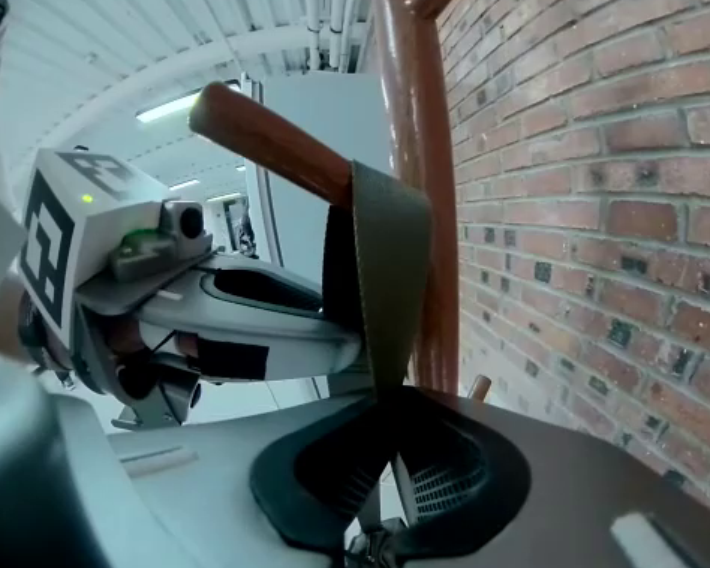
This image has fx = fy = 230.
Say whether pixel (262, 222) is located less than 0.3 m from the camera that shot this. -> no
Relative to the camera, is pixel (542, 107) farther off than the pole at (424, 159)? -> yes
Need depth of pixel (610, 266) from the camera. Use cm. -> It's about 20.1 cm away.
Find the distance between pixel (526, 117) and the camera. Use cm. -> I'd estimate 29.2 cm.
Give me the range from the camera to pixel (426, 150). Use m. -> Approximately 0.098 m.
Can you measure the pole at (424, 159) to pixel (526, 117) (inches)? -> Straight line: 16.9 in.
